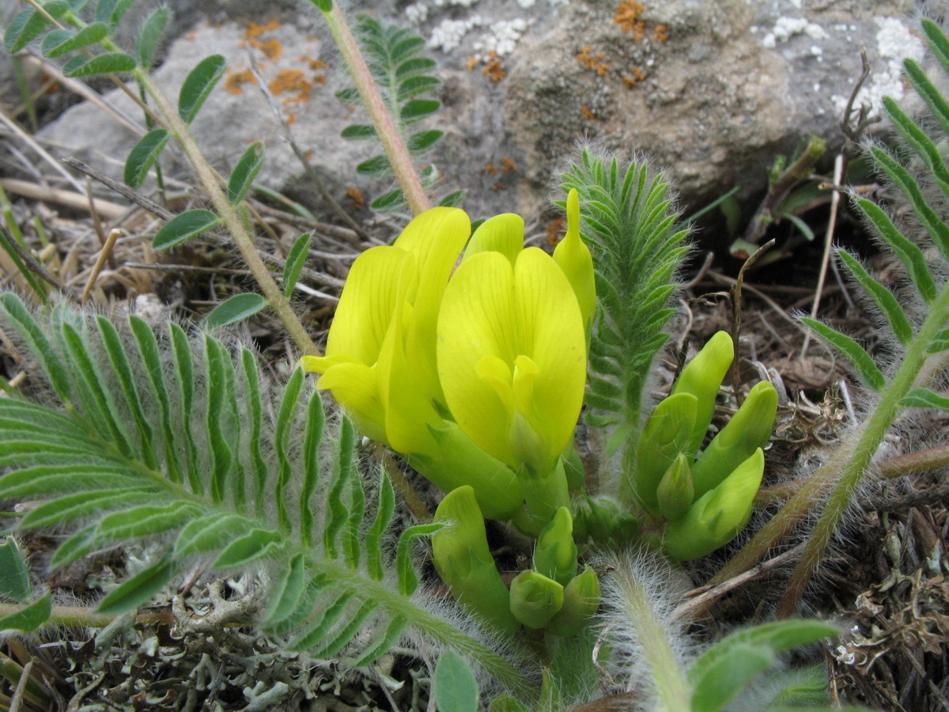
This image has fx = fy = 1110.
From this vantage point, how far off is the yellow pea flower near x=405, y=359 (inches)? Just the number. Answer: 4
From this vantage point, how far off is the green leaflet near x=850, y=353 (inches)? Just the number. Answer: 4
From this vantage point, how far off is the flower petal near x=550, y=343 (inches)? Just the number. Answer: 4
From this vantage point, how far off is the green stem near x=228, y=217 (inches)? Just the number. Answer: 5
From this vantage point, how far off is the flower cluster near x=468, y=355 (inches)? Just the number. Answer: 4
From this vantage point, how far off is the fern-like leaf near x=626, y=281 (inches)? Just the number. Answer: 4
